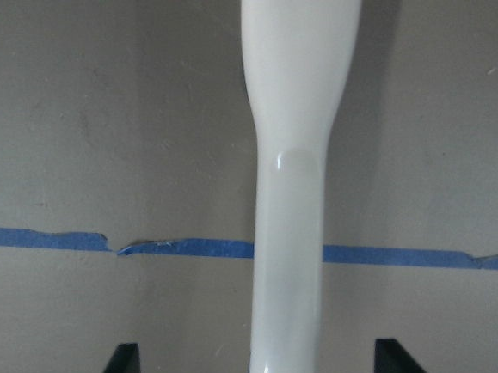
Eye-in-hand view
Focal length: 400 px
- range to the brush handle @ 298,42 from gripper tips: 11.6 cm
